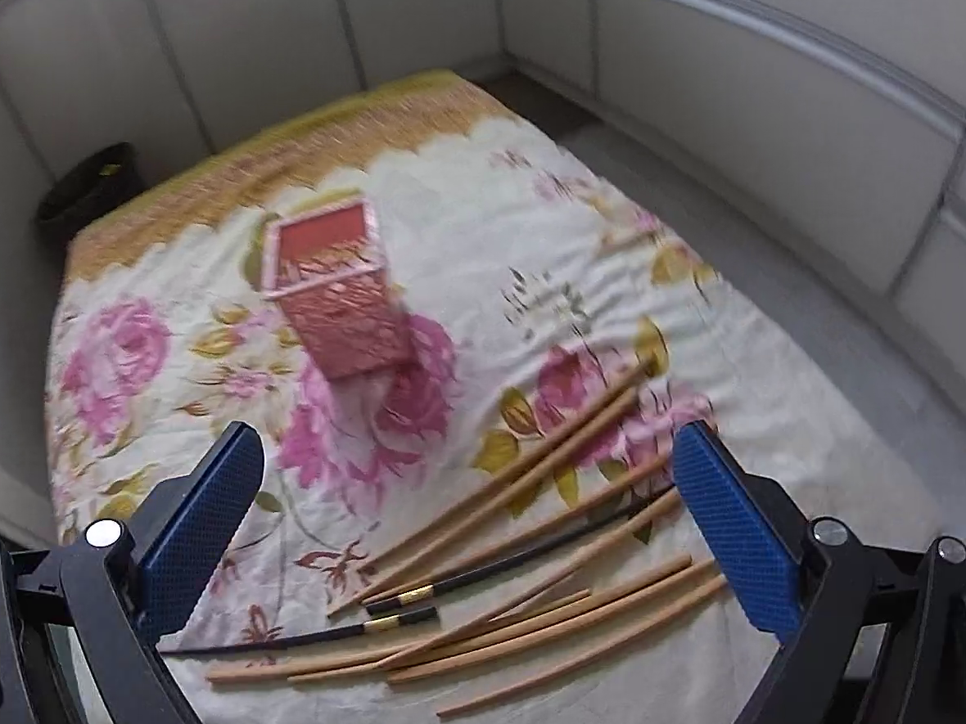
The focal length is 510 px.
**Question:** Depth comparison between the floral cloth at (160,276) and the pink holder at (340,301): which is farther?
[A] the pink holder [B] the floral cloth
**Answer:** [B] the floral cloth

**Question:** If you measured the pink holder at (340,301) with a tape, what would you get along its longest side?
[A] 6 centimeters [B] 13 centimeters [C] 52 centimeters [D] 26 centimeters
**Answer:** [B] 13 centimeters

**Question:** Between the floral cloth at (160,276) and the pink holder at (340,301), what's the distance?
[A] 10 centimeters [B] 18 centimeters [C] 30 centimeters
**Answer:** [C] 30 centimeters

